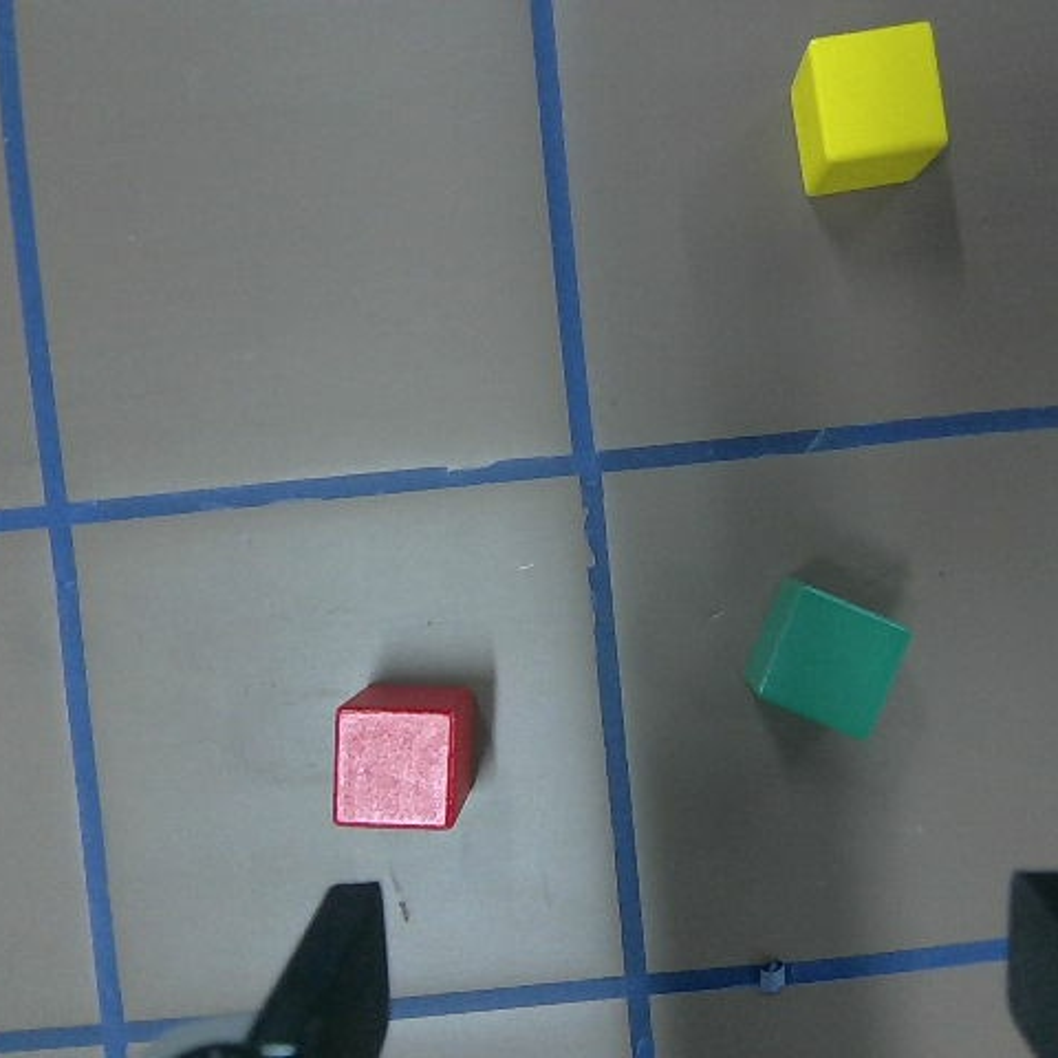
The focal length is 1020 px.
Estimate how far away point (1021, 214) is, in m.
0.454
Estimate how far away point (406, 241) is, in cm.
45.4
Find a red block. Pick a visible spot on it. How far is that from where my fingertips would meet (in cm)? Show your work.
Where the fingertips would meet: at (689, 899), depth ≈ 16.0 cm
Red block: at (406, 739), depth ≈ 41.0 cm
Forward = object depth - fingertip depth = 41.0 - 16.0 = 25.0 cm
Right of the fingertips ≈ -9.4 cm
Down from the fingertips ≈ 2.5 cm
Straight-line distance = √(forward² + right² + down²) = √(25.0² + (-9.4)² + 2.5²) = 26.8 cm
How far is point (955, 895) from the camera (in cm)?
46.2
